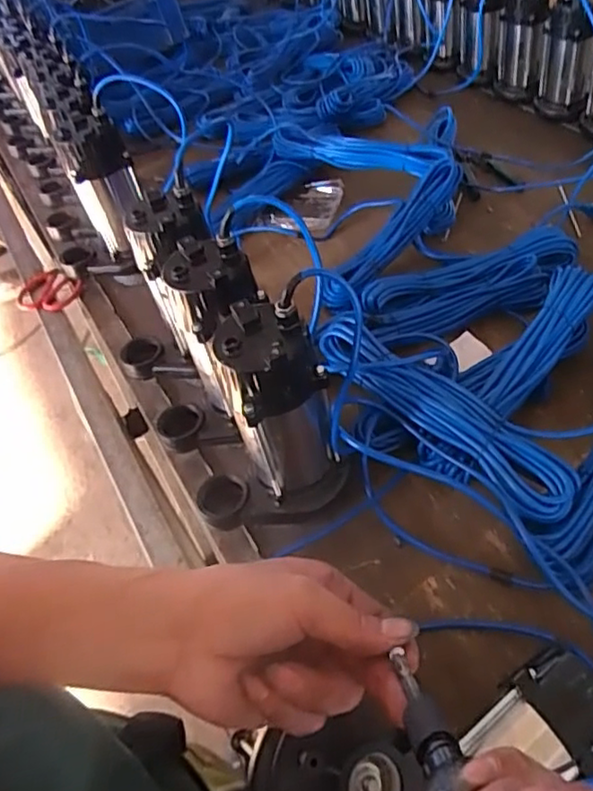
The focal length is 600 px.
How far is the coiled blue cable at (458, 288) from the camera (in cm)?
91.2
